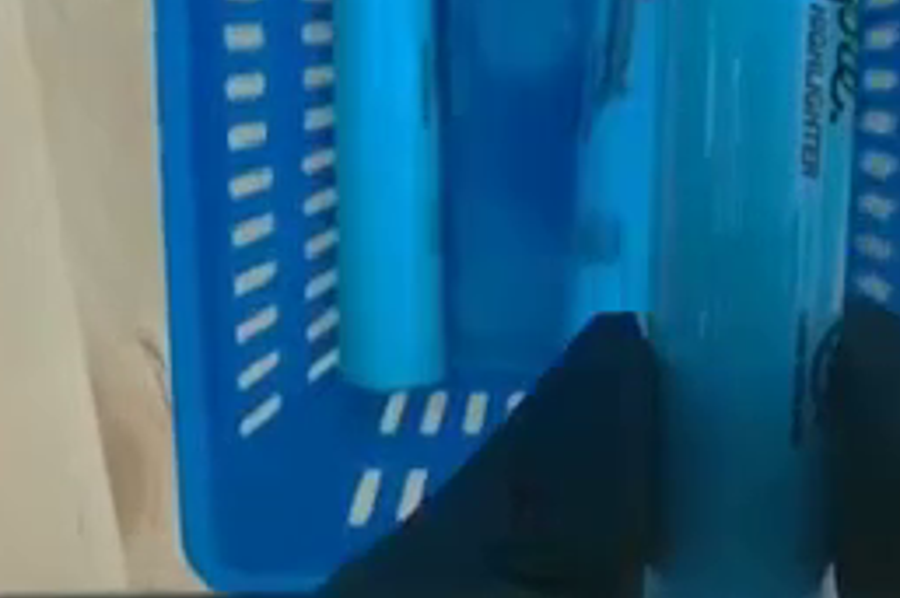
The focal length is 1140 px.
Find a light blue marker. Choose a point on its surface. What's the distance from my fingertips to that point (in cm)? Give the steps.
Where the fingertips would meet: at (718, 359), depth ~ 10.9 cm
Light blue marker: at (740, 54), depth ~ 9.0 cm
Forward = object depth - fingertip depth = 9.0 - 10.9 = -1.9 cm
Right of the fingertips ~ 0.0 cm
Down from the fingertips ~ -2.7 cm
Total distance = sqrt(forward**2 + right**2 + down**2) = sqrt((-1.9)**2 + 0.0**2 + (-2.7)**2) = 3.3 cm
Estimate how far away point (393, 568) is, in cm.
5.9
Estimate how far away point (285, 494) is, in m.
0.165
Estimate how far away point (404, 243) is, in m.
0.190
